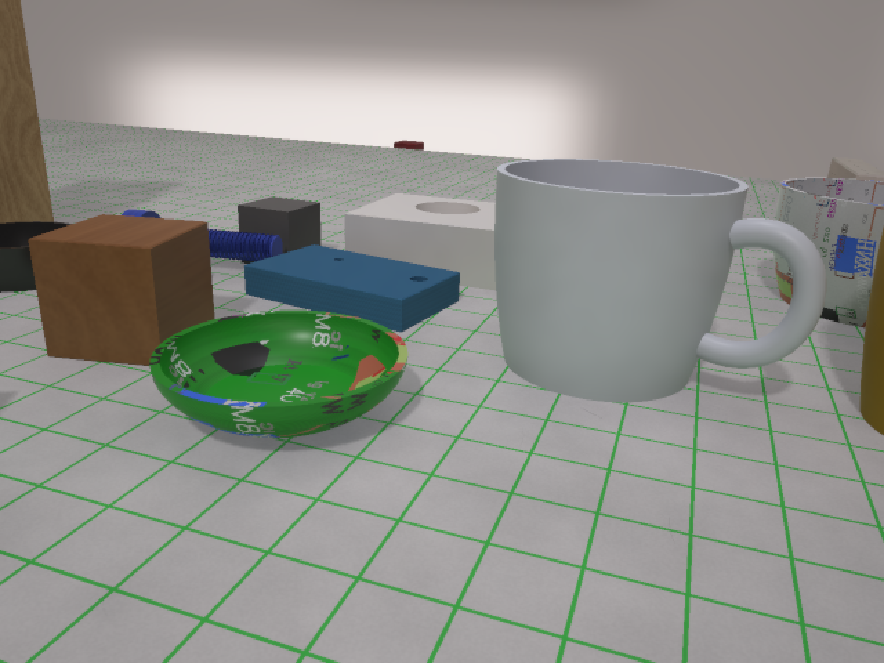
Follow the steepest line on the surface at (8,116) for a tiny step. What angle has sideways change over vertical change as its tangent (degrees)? 0 deg.
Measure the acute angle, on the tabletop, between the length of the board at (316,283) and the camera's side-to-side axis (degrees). 29 deg.
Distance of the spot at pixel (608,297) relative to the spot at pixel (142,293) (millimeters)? 168mm.
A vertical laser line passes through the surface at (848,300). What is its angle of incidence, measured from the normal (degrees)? 72 deg.
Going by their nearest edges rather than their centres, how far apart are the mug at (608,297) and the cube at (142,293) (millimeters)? 121mm.
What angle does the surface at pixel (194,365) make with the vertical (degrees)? 42 deg.
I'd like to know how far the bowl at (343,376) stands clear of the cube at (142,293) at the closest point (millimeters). 19mm.
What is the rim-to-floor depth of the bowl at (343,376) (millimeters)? 16mm.
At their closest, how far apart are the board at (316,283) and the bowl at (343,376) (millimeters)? 45mm.
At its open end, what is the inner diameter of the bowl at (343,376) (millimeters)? 77mm.
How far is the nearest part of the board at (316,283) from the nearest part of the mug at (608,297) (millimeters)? 43mm.
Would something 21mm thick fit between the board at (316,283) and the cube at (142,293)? Yes.
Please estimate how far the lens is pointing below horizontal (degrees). 21 deg.
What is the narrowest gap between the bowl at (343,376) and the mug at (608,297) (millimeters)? 45mm.
